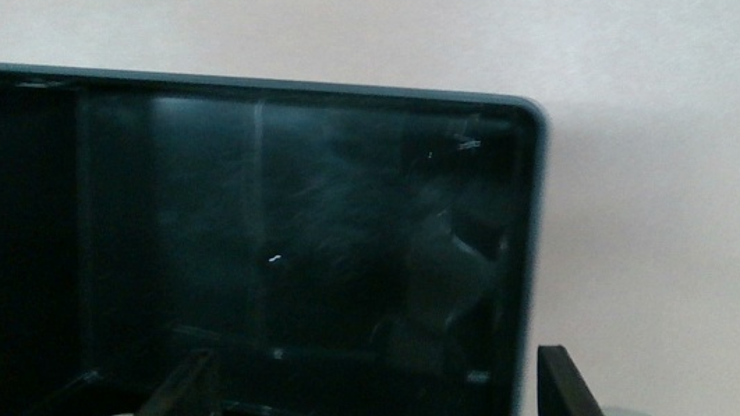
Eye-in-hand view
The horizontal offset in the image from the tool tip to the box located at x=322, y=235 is 47 mm to the left.
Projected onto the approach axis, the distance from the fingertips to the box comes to 187 mm.
